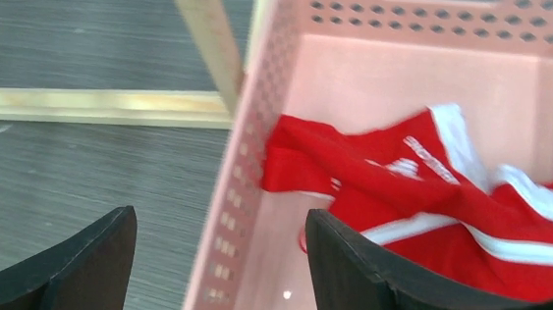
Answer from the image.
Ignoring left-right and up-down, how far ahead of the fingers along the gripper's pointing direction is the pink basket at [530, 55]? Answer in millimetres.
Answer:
178
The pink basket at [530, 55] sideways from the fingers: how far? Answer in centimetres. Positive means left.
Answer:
-22.7
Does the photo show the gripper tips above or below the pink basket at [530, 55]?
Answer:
below
